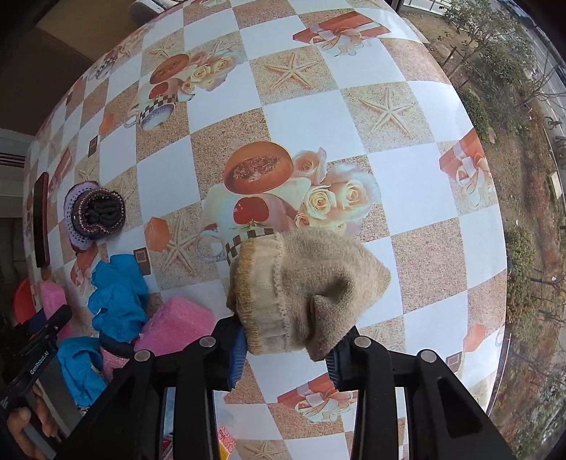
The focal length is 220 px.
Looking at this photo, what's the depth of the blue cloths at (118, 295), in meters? 0.122 meters
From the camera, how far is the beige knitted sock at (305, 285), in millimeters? 82 millimeters
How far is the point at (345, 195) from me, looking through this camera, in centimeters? 15.5 centimeters
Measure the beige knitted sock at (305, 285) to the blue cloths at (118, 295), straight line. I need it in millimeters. 136 millimeters
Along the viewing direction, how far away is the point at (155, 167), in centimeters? 17.6 centimeters
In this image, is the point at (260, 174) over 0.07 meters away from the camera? yes
